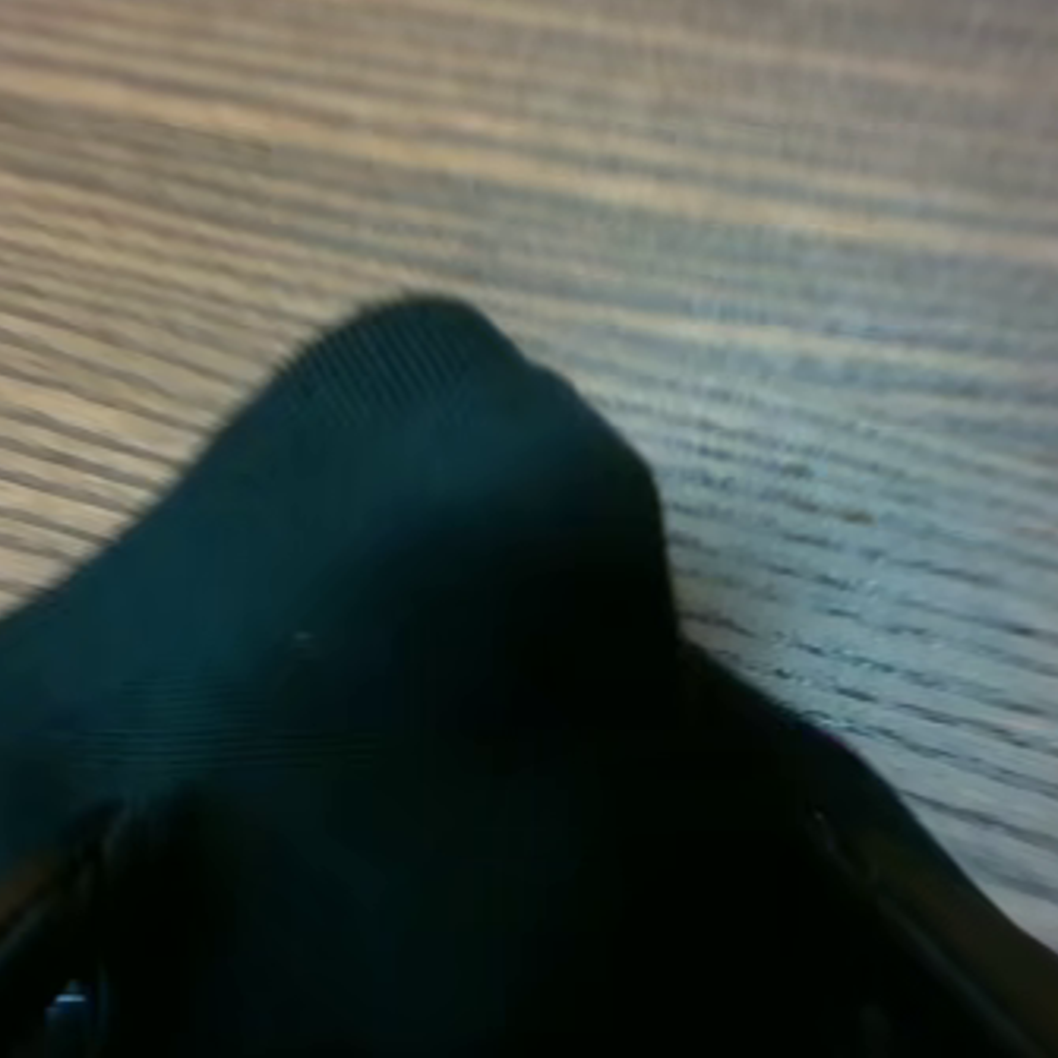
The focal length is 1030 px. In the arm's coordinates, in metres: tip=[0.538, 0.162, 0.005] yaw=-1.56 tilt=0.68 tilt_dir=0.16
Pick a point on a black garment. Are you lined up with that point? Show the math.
Black garment: at (497, 847)
Going straight down, the gripper lands at: (474, 849)
Gap right in the picture ~ 0.003 m
Gap up in the picture ~ 0.000 m
Picture right, in the arm's axes = (cos(yaw), sin(yaw)) = (cos(-1.56), sin(-1.56)) = (0.011, -1.000)
Picture up, in the arm's axes = (-sin(yaw), cos(yaw)) = (1.000, 0.011)
Move = gap right * picture right + gap up * picture up = 0.003 * (0.011, -1.000) + 0.000 * (1.000, 0.011) = (0.000, -0.003) m
Goal = tip + move = (0.538, 0.162) + (0.000, -0.003) = (0.538, 0.159) m
Length of the move = sqrt(0.000**2 + (-0.003)**2) = 0.003 m
Lined up (within 0.02 m)? 0.003 < 0.02, so yes
